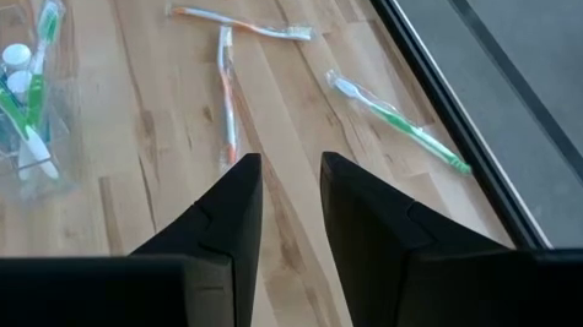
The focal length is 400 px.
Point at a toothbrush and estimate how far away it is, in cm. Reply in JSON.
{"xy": [345, 86], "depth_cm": 49.4}
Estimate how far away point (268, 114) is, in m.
0.47
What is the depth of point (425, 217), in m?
0.07
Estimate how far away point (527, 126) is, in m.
1.56
